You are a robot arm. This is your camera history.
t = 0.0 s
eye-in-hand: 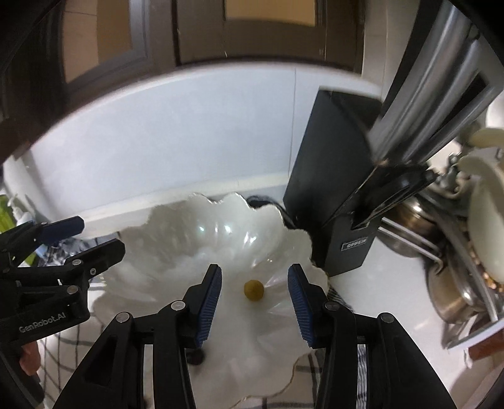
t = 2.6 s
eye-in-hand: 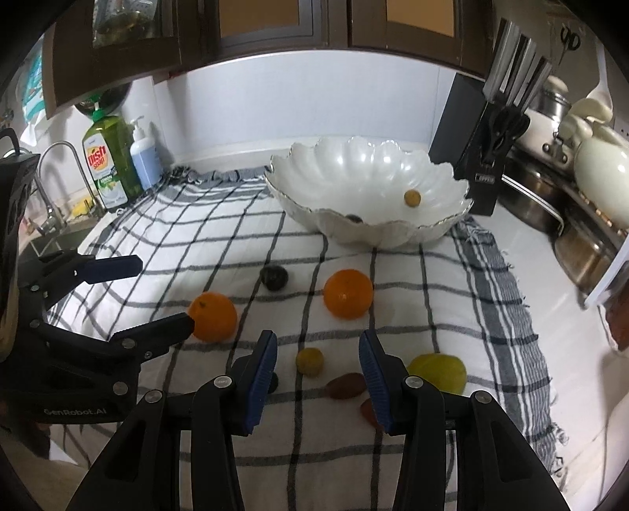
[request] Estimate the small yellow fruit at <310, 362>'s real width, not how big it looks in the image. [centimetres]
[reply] 2.3
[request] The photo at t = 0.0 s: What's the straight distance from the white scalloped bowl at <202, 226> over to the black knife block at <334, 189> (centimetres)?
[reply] 20.2
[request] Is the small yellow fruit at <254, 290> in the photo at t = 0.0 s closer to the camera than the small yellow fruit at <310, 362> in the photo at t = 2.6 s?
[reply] No.
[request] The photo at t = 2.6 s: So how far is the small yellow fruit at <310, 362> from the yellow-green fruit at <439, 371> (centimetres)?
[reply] 9.5
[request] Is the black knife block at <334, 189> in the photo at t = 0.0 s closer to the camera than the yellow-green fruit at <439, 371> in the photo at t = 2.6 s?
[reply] No.
